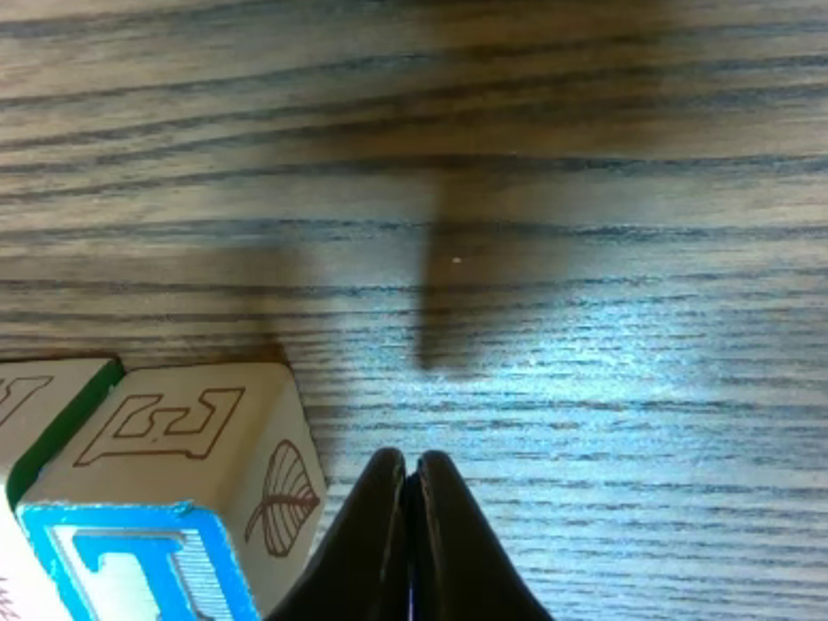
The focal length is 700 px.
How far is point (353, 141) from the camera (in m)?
0.094
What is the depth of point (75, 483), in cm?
9.2
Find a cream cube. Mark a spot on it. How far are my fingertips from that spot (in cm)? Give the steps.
Where the fingertips would meet: at (406, 488), depth ≈ 9.5 cm
Cream cube: at (169, 511), depth ≈ 8.6 cm
Ahead = object depth - fingertip depth = 8.6 - 9.5 = -0.9 cm
Right of the fingertips ≈ -3.0 cm
Down from the fingertips ≈ 0.0 cm
Straight-line distance = √(ahead² + right² + down²) = √((-0.9)² + (-3.0)² + 0.0²) = 3.1 cm
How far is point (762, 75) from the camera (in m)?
0.082
